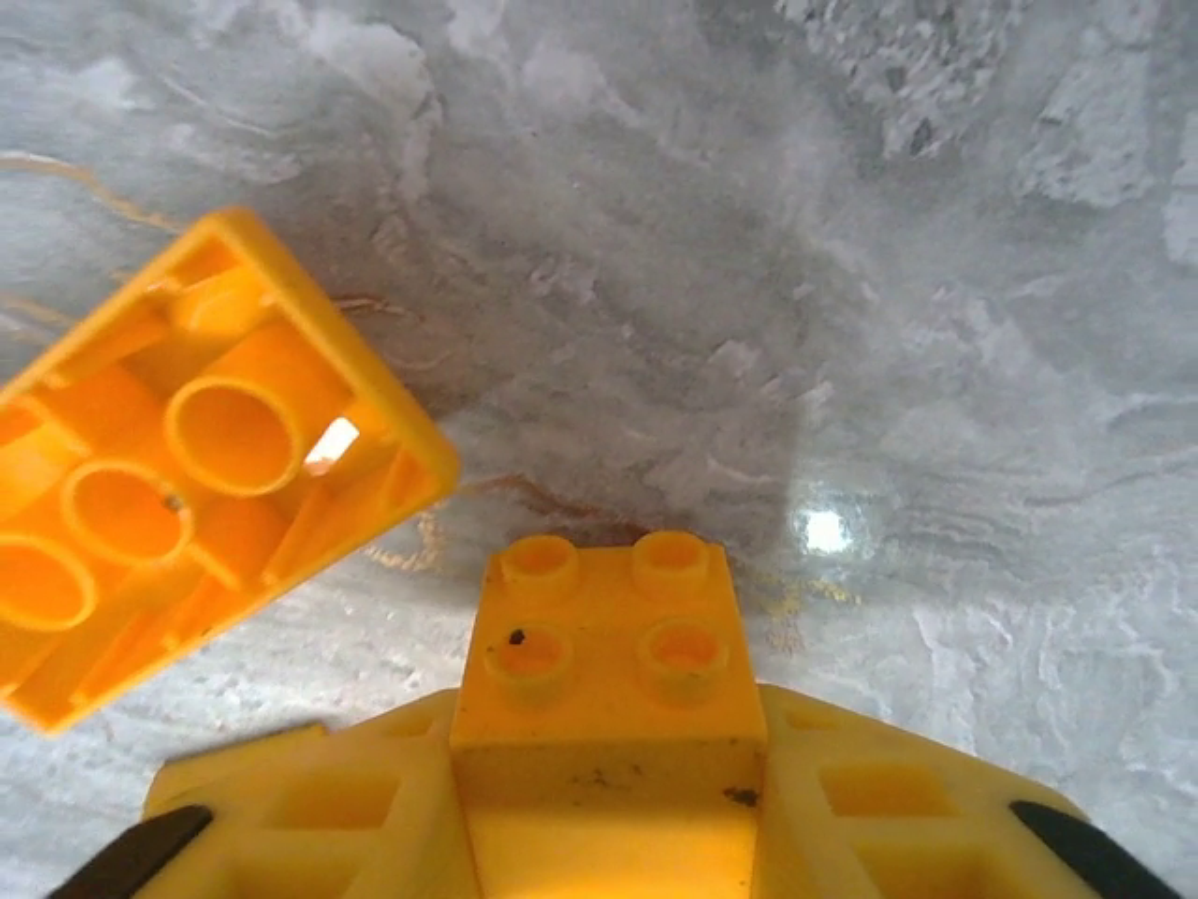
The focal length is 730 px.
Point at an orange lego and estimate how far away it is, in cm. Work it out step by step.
Pixel: (210, 441)
Edge pixels: (77, 329), (250, 611)
Size in pixels = sqrt((250 - 77)^2 + (611 - 329)^2) = 331 px
Real size ≈ 3.3 cm
Distance = focal length * real size / size in pixels = 730 * 3.3 / 331 = 7.3 cm
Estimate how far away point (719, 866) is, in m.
0.078
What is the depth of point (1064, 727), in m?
0.119
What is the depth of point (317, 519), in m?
0.080
